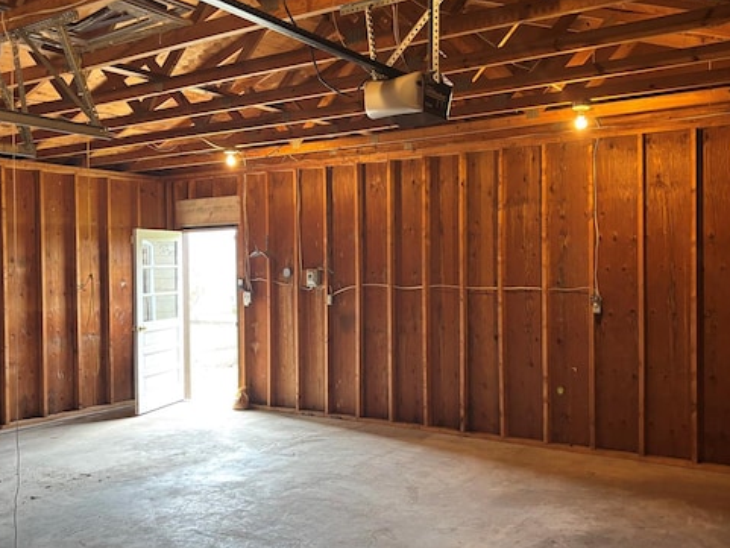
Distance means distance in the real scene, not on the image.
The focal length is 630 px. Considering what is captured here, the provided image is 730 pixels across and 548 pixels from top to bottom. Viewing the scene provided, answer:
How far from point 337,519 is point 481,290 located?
2.67 meters

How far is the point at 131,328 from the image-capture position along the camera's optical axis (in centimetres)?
784

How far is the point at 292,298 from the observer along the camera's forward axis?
7.06 metres

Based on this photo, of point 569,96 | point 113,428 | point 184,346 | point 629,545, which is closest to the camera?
point 629,545

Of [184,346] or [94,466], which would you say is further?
[184,346]

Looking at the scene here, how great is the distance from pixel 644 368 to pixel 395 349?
2388 millimetres

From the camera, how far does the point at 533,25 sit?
4100 mm

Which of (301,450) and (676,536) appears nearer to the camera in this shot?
(676,536)

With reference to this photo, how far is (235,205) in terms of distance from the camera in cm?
748

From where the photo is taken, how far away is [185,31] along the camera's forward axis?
10.9 feet

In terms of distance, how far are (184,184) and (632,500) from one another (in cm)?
614

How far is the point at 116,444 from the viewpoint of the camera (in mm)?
5909

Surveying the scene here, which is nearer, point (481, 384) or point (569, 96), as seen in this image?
point (569, 96)

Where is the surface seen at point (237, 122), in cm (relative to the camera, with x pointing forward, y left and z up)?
(532, 107, 128)

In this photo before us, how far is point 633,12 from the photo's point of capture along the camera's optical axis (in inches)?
151

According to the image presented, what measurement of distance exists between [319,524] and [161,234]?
15.0 feet

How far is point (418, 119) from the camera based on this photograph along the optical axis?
276 cm

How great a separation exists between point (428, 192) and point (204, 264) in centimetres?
925

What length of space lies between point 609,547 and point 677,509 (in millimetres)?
811

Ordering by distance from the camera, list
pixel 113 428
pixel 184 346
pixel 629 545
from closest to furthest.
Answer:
pixel 629 545
pixel 113 428
pixel 184 346

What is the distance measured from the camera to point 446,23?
322cm

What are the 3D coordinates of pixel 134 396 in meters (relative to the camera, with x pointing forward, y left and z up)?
(7.61, 2.75, -1.47)

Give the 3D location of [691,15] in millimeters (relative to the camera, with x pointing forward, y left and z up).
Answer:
(3020, -1611, 1274)
